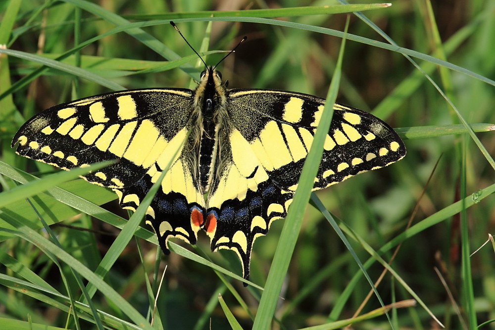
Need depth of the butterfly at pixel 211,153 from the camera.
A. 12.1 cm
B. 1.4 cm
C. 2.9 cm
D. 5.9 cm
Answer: A. 12.1 cm
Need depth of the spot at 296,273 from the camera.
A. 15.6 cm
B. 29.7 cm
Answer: A. 15.6 cm
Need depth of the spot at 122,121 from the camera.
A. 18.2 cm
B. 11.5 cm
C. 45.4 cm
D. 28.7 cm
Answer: B. 11.5 cm
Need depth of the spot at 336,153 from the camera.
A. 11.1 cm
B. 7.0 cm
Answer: A. 11.1 cm
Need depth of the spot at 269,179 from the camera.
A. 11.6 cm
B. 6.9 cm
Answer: A. 11.6 cm
